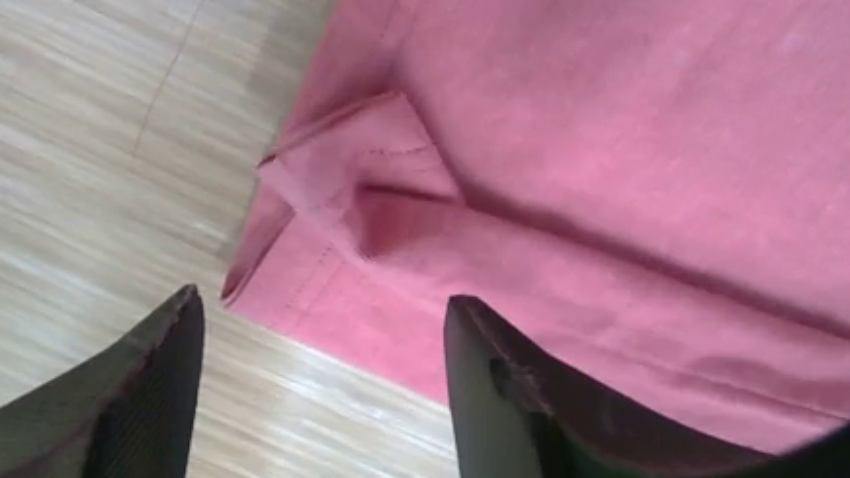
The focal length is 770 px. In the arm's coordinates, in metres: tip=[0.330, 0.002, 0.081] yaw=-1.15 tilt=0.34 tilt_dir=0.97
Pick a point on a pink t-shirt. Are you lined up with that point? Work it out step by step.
Pink t-shirt: pixel (634, 96)
Going straight down, the gripper lands at: (374, 157)
Offset right in the image ≈ 0.061 m
Offset up in the image ≈ 0.020 m
Image right, in the arm's axes = (cos(yaw), sin(yaw)) = (cos(-1.15), sin(-1.15)) = (0.408, -0.913)
Image up, in the arm's axes = (-sin(yaw), cos(yaw)) = (0.913, 0.408)
Move = offset right × image right + offset up × image up = 0.061 × (0.408, -0.913) + 0.020 × (0.913, 0.408) = (0.043, -0.048) m
Target = tip + move = (0.330, 0.002) + (0.043, -0.048) = (0.373, -0.046) m
Distance to move = √(0.043² + (-0.048)²) = 0.064 m
Lined up (within 0.02 m)? 0.064 ≥ 0.02, so no
